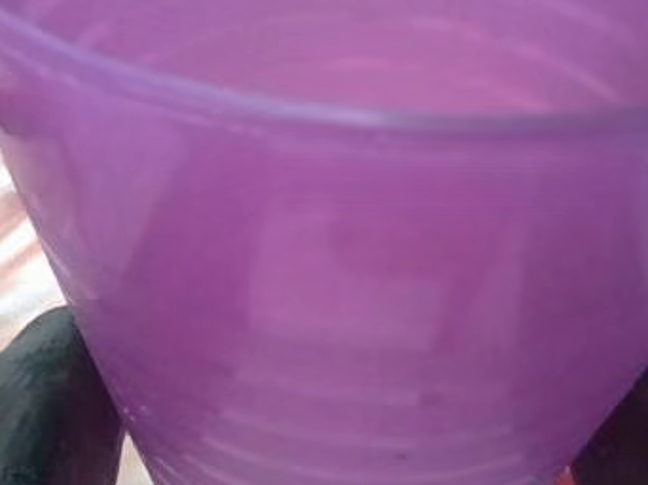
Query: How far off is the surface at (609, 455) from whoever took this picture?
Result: about 78 mm
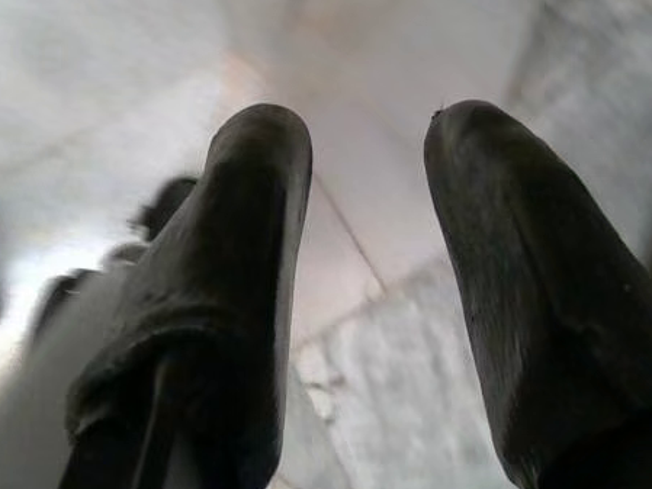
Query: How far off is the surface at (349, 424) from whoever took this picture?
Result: about 696 mm
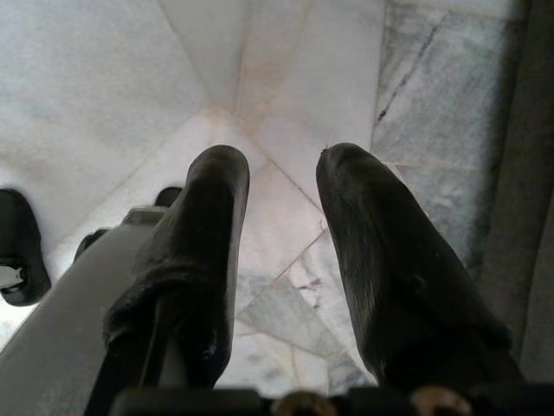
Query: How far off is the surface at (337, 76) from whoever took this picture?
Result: about 623 mm
